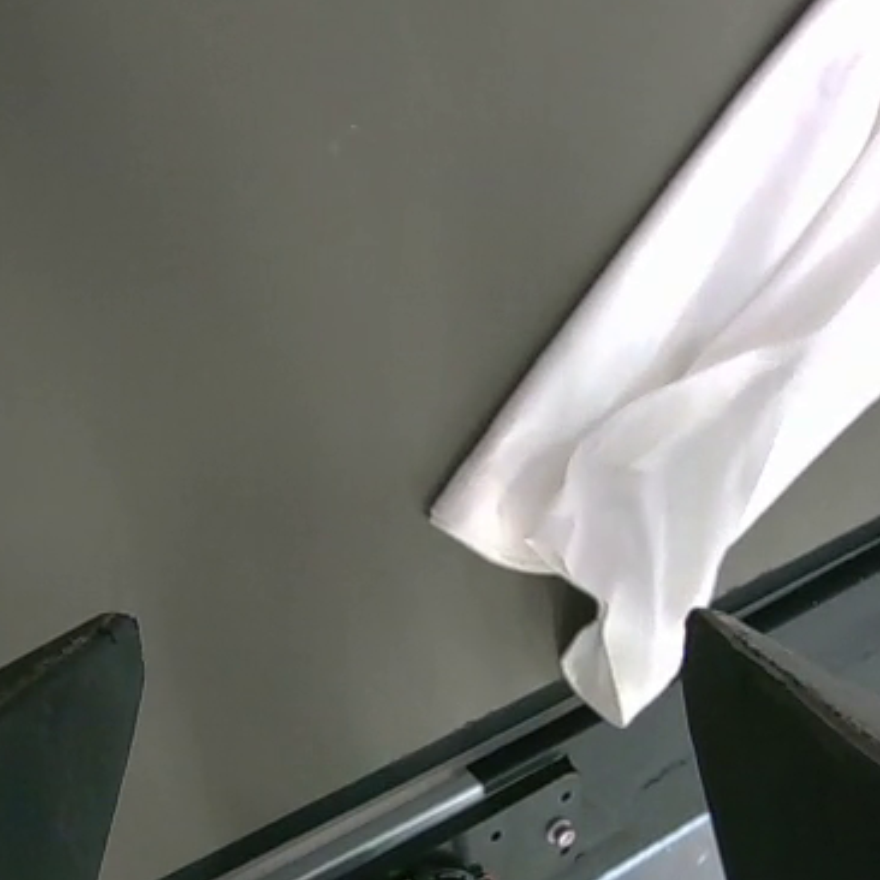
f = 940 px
Measured from the fingertips, the white cloth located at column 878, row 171 is 12 in away.
